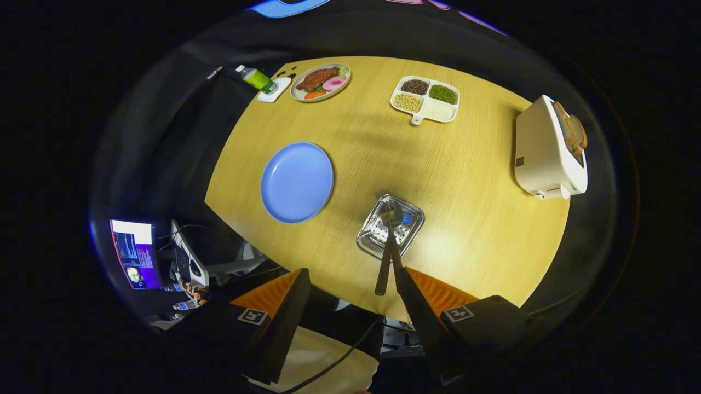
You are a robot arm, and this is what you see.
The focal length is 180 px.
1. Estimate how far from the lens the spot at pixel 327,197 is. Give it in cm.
37.1 cm.
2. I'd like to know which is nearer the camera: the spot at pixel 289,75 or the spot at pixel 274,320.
The spot at pixel 274,320.
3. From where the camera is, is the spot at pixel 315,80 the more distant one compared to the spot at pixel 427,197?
Yep.
